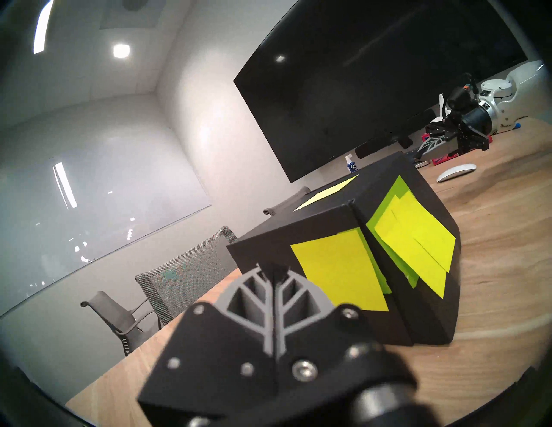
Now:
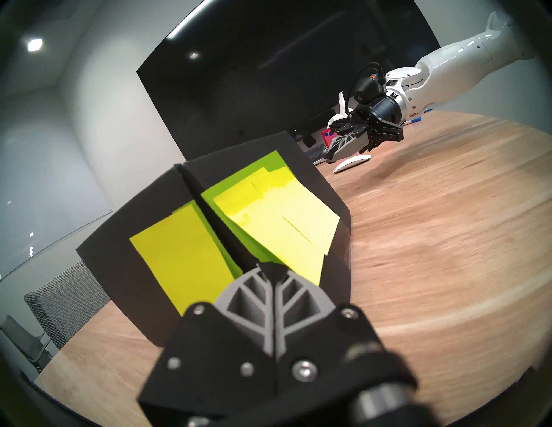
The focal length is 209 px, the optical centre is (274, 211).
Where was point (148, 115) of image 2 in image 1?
[244, 120]
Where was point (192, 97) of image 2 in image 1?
[285, 102]
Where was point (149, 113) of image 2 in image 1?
[244, 118]
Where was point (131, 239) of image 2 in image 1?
[292, 246]
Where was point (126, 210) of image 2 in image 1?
[291, 224]
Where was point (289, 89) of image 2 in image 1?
[383, 89]
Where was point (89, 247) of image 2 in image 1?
[241, 245]
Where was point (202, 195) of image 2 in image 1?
[366, 224]
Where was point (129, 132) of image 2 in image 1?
[227, 135]
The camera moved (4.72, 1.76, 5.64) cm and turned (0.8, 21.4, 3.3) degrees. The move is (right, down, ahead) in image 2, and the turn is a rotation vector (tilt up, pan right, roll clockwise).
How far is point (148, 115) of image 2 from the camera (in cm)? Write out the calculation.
In image 1: (244, 120)
Lens distortion: too large to triangulate
Depth by eye ≈ 155.1 cm
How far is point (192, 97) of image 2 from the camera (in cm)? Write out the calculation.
In image 1: (285, 102)
Lens distortion: too large to triangulate
Depth by eye ≈ 125.9 cm
